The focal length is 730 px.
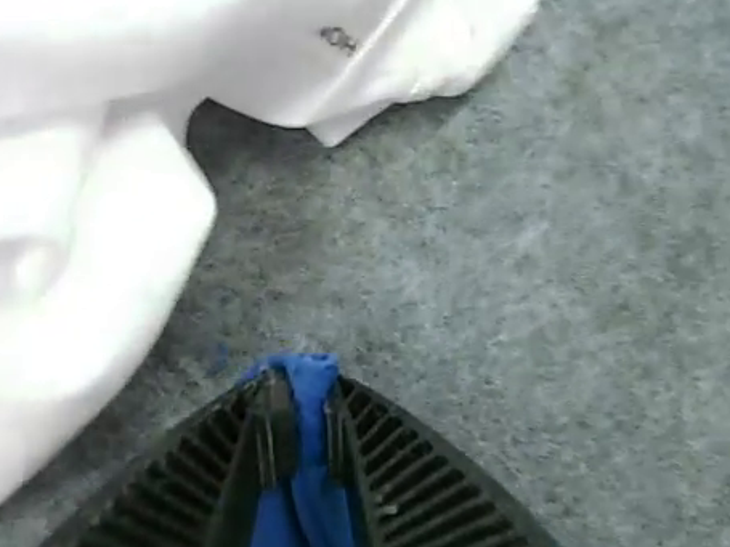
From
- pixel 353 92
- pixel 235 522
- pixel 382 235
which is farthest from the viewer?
pixel 382 235

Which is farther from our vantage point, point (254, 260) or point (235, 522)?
point (254, 260)

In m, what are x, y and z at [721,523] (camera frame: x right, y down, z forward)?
(0.086, 0.060, 0.180)

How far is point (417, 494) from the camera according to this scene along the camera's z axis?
9.6 centimetres

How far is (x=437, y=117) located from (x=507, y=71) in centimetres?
2.0

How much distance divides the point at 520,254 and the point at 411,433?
7.1cm

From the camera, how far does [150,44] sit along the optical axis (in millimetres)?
101

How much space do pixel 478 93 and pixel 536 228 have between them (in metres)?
0.033

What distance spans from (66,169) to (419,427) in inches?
2.49

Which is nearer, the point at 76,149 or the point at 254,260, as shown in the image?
the point at 76,149

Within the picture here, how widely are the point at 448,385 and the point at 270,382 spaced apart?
0.057 metres

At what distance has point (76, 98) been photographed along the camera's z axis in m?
0.101

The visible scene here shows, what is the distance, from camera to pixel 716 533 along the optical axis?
180 mm

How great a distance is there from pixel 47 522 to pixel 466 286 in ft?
0.338

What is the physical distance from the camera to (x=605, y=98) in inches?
6.72

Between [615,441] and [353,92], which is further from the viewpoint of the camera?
[615,441]

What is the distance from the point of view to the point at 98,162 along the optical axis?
0.352ft

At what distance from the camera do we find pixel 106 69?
100 millimetres

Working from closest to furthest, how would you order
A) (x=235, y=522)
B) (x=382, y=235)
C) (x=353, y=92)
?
(x=235, y=522) → (x=353, y=92) → (x=382, y=235)

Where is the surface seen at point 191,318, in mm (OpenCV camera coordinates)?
(-37, 10, 155)

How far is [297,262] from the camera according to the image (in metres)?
0.158

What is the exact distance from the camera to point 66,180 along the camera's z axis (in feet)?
0.332

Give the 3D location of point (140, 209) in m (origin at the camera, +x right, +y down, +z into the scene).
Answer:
(-0.034, -0.010, 0.108)
